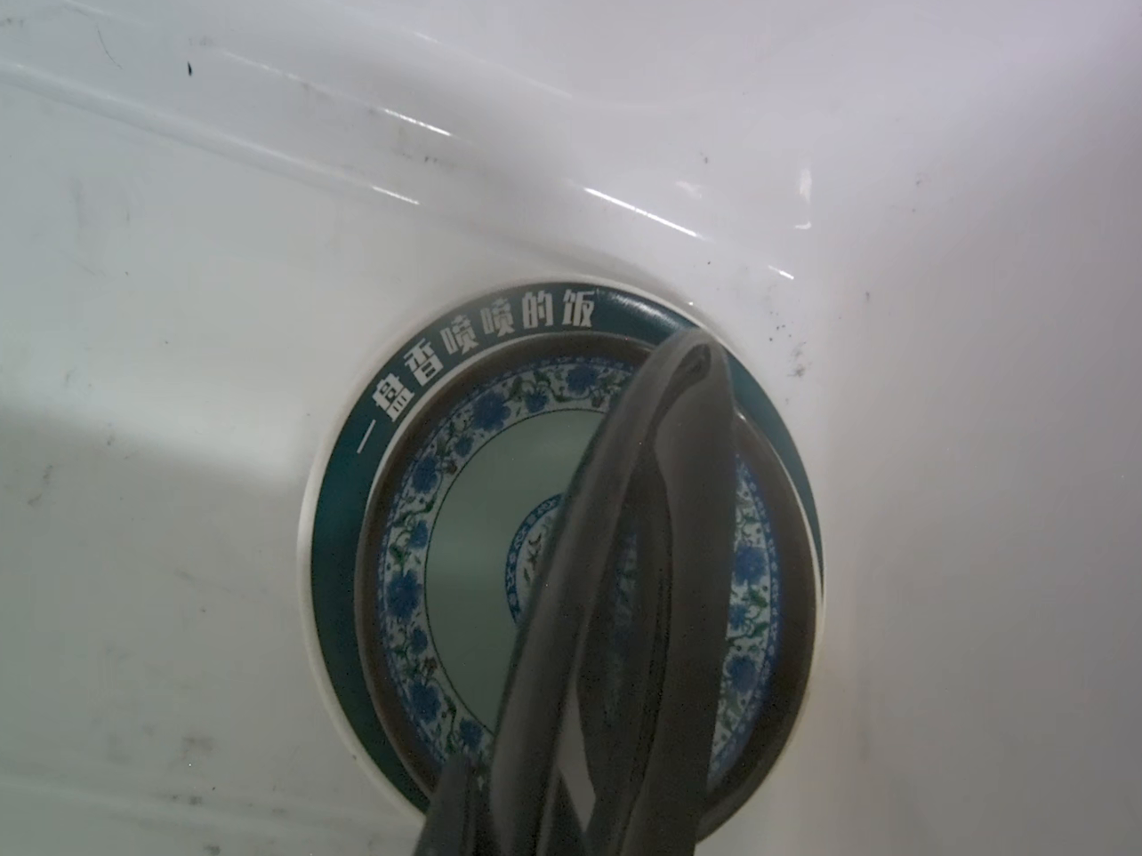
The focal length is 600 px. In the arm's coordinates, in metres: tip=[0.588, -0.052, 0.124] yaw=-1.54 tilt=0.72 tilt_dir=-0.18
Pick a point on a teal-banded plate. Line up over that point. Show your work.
Teal-banded plate: pixel (335, 513)
Going straight down, the gripper lands at: (443, 705)
Error right in the picture ~ -0.034 m
Error up in the picture ~ 0.052 m
Picture right, in the arm's axes = (cos(yaw), sin(yaw)) = (cos(-1.54), sin(-1.54)) = (0.031, -1.000)
Picture up, in the arm's axes = (-sin(yaw), cos(yaw)) = (1.000, 0.031)
Move = error right * picture right + error up * picture up = -0.034 * (0.031, -1.000) + 0.052 * (1.000, 0.031) = (0.051, 0.036) m
Goal = tip + move = (0.588, -0.052) + (0.051, 0.036) = (0.639, -0.016) m
Length of the move = sqrt(0.051**2 + 0.036**2) = 0.062 m
Already lined up (within 0.02 m)? 0.062 >= 0.02, so no
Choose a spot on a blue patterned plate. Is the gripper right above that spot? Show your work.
Blue patterned plate: pixel (455, 568)
Going straight down, the gripper lands at: (443, 705)
Error right in the picture ~ 0.003 m
Error up in the picture ~ 0.037 m
Picture right, in the arm's axes = (cos(yaw), sin(yaw)) = (cos(-1.54), sin(-1.54)) = (0.031, -1.000)
Picture up, in the arm's axes = (-sin(yaw), cos(yaw)) = (1.000, 0.031)
Move = error right * picture right + error up * picture up = 0.003 * (0.031, -1.000) + 0.037 * (1.000, 0.031) = (0.037, -0.002) m
Goal = tip + move = (0.588, -0.052) + (0.037, -0.002) = (0.625, -0.054) m
Length of the move = sqrt(0.037**2 + (-0.002)**2) = 0.037 m
Lined up (within 0.02 m)? 0.037 >= 0.02, so no
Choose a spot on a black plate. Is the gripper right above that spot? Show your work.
Black plate: pixel (793, 668)
Going straight down, the gripper lands at: (443, 705)
Error right in the picture ~ 0.121 m
Error up in the picture ~ 0.005 m
Picture right, in the arm's axes = (cos(yaw), sin(yaw)) = (cos(-1.54), sin(-1.54)) = (0.031, -1.000)
Picture up, in the arm's axes = (-sin(yaw), cos(yaw)) = (1.000, 0.031)
Move = error right * picture right + error up * picture up = 0.121 * (0.031, -1.000) + 0.005 * (1.000, 0.031) = (0.009, -0.121) m
Goal = tip + move = (0.588, -0.052) + (0.009, -0.121) = (0.597, -0.173) m
Length of the move = sqrt(0.009**2 + (-0.121)**2) = 0.121 m
Lined up (within 0.02 m)? 0.121 >= 0.02, so no
